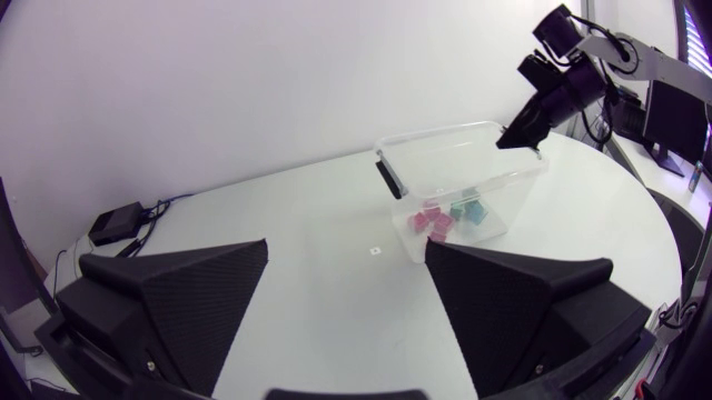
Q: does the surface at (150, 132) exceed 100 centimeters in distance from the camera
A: No.
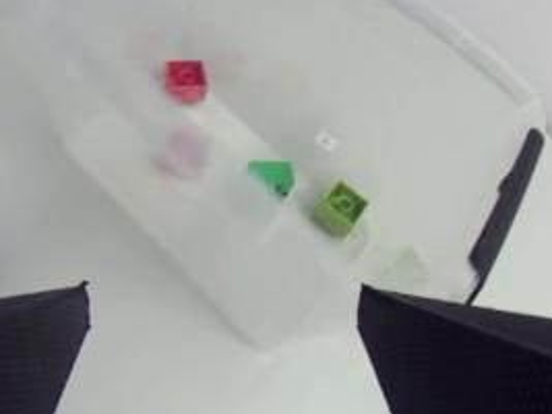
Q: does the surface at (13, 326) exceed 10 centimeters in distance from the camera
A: No.
